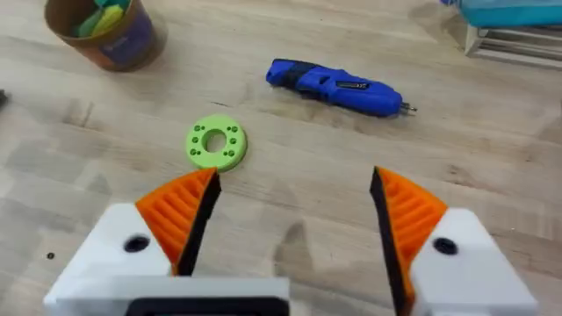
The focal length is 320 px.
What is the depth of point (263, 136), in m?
0.496
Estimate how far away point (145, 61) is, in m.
0.560
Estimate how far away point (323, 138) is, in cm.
48.7
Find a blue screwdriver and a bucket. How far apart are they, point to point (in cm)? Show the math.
Blue screwdriver: at (325, 83), depth ~ 47.1 cm
Bucket: at (118, 49), depth ~ 49.8 cm
Offset in the image plane ~ 32.3 cm
Depth offset = 49.8 - 47.1 = 2.7 cm
Total distance = sqrt(offset in the image plane**2 + depth offset**2) = sqrt(32.3**2 + 2.7**2) = 32.4 cm
